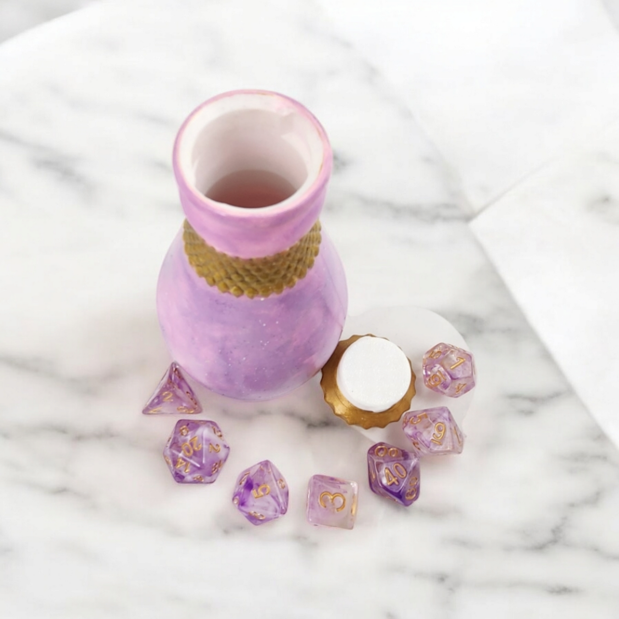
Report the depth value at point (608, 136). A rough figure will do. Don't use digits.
Four hundred thirty-eight millimetres.
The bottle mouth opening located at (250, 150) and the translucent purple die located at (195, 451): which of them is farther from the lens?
The translucent purple die.
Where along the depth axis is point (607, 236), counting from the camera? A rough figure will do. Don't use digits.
Four hundred twenty-two millimetres.
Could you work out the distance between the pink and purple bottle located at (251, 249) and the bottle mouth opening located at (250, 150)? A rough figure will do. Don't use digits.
Thirty millimetres.
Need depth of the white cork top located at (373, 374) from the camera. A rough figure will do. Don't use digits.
Three hundred sixty millimetres.
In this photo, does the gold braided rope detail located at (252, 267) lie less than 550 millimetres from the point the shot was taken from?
Yes.
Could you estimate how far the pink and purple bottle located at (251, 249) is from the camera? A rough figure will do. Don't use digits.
Two hundred ninety-three millimetres.
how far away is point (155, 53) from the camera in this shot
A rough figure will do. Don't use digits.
Four hundred twenty-five millimetres.
